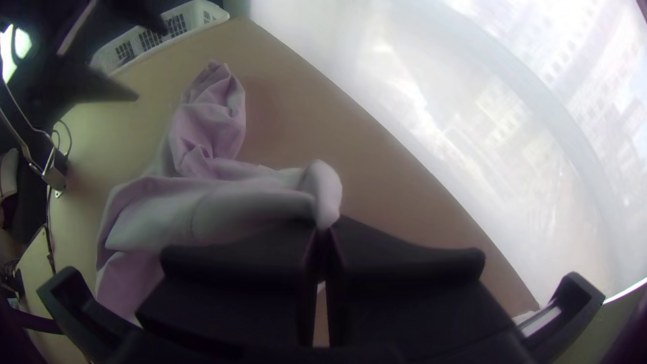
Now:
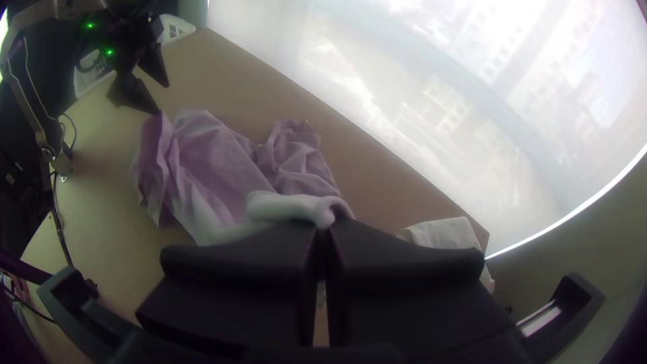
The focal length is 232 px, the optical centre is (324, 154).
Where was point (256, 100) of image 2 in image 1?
[295, 123]
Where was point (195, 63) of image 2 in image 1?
[219, 61]
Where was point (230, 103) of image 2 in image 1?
[257, 125]
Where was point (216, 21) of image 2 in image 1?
[260, 12]
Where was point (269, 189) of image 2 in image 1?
hidden
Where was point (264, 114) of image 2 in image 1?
[304, 148]
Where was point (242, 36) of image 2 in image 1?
[291, 29]
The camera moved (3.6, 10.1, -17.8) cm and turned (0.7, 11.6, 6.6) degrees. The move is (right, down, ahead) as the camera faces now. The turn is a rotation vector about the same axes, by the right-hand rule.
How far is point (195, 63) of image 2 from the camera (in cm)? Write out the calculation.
Same point in image 1: (219, 61)
Lens distortion: too large to triangulate
Estimated depth ≈ 60.6 cm
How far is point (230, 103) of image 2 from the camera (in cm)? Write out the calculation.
Same point in image 1: (257, 125)
Lens distortion: too large to triangulate
Estimated depth ≈ 54.2 cm
